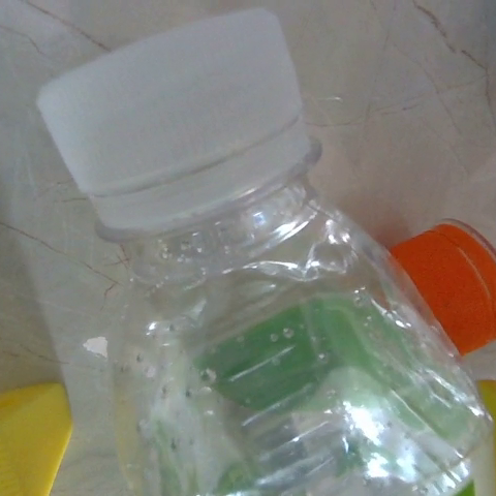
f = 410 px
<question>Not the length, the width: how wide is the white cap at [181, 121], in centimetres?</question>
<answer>roughly 3.3cm</answer>
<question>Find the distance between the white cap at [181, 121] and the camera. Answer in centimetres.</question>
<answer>The depth is 7.6cm.</answer>
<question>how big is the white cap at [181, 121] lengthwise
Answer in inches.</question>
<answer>Somewhere around 1.9in.</answer>
